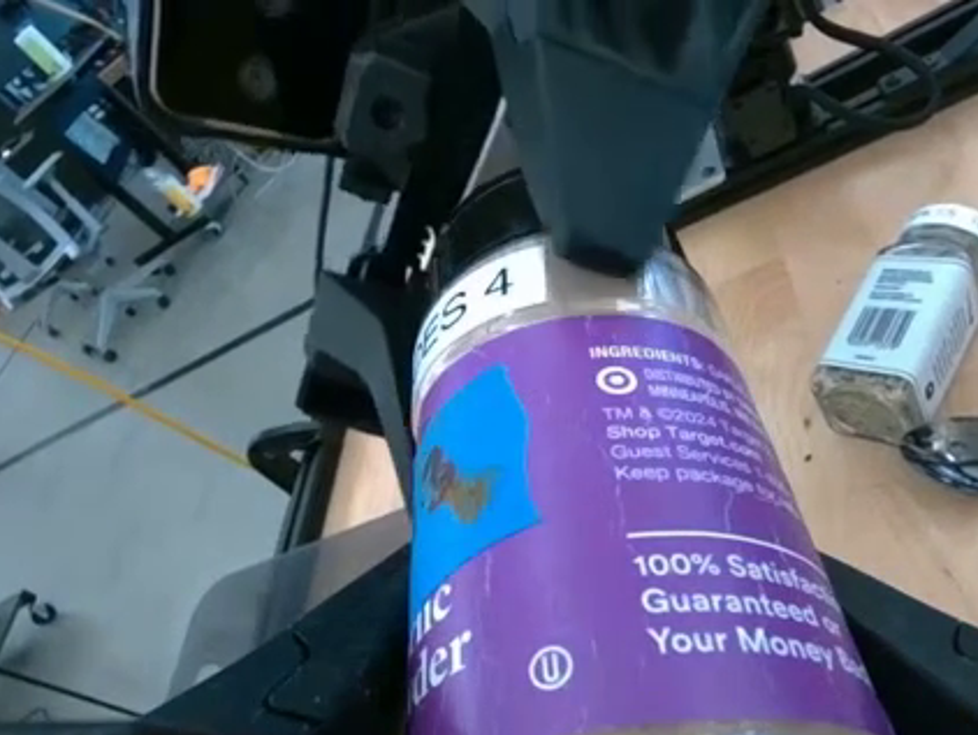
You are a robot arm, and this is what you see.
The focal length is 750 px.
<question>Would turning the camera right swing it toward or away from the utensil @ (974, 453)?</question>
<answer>toward</answer>
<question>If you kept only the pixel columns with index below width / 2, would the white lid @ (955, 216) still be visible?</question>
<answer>no</answer>
